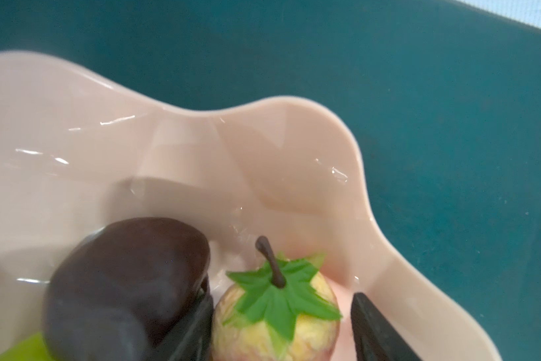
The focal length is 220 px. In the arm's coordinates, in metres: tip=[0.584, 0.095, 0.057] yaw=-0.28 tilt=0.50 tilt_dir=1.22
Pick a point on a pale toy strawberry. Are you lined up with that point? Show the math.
Pale toy strawberry: at (275, 329)
Spot straight below the gripper: (280, 313)
Offset right in the image ≈ -0.002 m
Offset up in the image ≈ 0.008 m (measured parallel to the ground, though from here the point appears below the landing spot)
Image right, in the arm's axes = (cos(yaw), sin(yaw)) = (cos(-0.28), sin(-0.28)) = (0.961, -0.276)
Image up, in the arm's axes = (-sin(yaw), cos(yaw)) = (0.276, 0.961)
Move = offset right · image right + offset up · image up = -0.002 · (0.961, -0.276) + 0.008 · (0.276, 0.961) = (0.000, 0.008) m
Goal = tip + move = (0.584, 0.095) + (0.000, 0.008) = (0.584, 0.103) m
Length of the move = √(0.000² + 0.008²) = 0.008 m
Lined up (within 0.02 m)? 0.008 < 0.02, so yes
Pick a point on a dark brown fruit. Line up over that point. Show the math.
Dark brown fruit: at (122, 286)
Spot straight below the gripper: (280, 313)
Offset right in the image ≈ -0.057 m
Offset up in the image ≈ 0.017 m
Image right, in the arm's axes = (cos(yaw), sin(yaw)) = (cos(-0.28), sin(-0.28)) = (0.961, -0.276)
Image up, in the arm's axes = (-sin(yaw), cos(yaw)) = (0.276, 0.961)
Move = offset right · image right + offset up · image up = -0.057 · (0.961, -0.276) + 0.017 · (0.276, 0.961) = (-0.050, 0.032) m
Goal = tip + move = (0.584, 0.095) + (-0.050, 0.032) = (0.534, 0.127) m
Length of the move = √((-0.050)² + 0.032²) = 0.059 m
Already lined up (within 0.02 m)? 0.059 ≥ 0.02, so no
